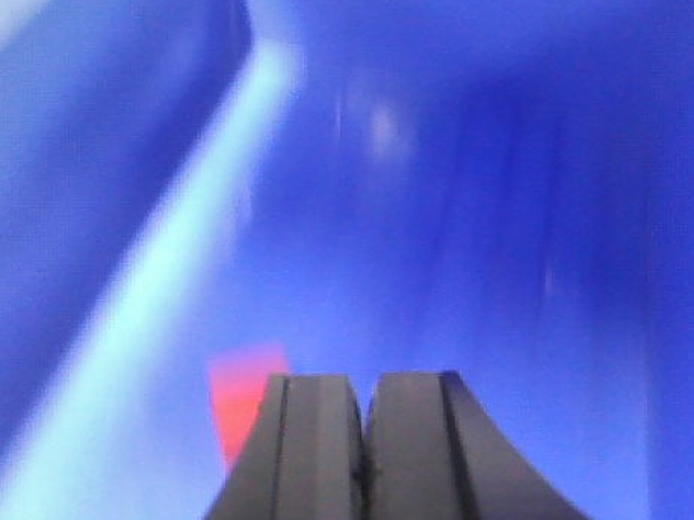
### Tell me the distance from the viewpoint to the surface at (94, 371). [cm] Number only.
38.1

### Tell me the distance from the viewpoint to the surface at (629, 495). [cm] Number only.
34.8

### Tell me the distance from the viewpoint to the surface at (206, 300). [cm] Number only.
41.2

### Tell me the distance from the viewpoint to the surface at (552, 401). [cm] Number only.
38.0

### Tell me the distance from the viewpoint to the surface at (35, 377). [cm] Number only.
36.1

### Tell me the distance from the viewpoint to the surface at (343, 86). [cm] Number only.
53.0

